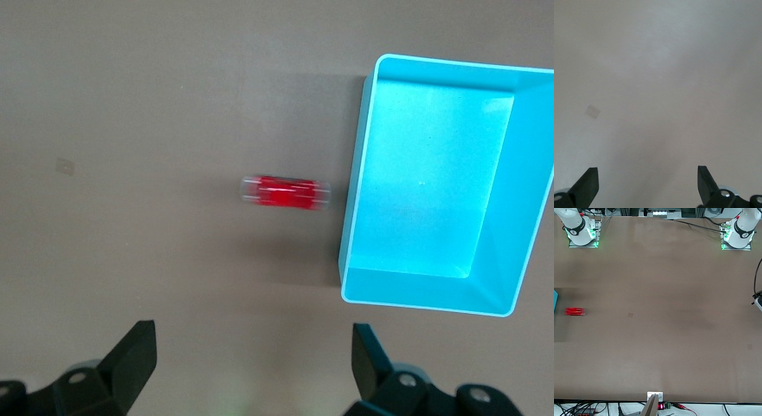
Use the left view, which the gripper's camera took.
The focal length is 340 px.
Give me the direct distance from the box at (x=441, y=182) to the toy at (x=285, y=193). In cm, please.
About 24.9 cm

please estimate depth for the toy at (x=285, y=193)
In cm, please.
About 48.9 cm

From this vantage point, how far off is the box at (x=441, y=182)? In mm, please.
About 522 mm

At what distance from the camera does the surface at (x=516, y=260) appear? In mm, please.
About 456 mm

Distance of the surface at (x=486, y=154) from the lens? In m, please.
About 0.511 m

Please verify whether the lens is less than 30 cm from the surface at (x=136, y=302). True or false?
False

